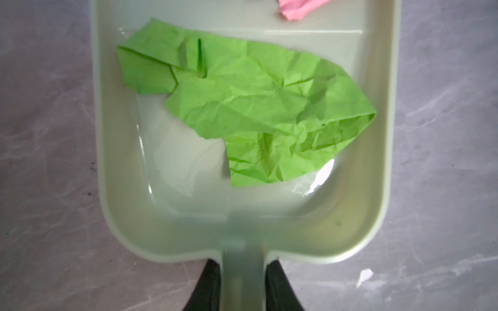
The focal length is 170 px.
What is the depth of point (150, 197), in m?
0.09
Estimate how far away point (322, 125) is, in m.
0.07
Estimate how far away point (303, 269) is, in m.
0.11
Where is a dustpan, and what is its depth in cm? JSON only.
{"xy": [149, 139], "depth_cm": 8.9}
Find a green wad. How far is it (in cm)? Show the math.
Pixel: (260, 95)
Endpoints: (183, 29), (325, 163)
Apparent size = √((325 - 183)² + (163 - 29)²) = 195 px
Actual size ≈ 8.7 cm
Depth = focal length · actual size / apparent size = 170 · 8.7 / 195 = 7.6 cm
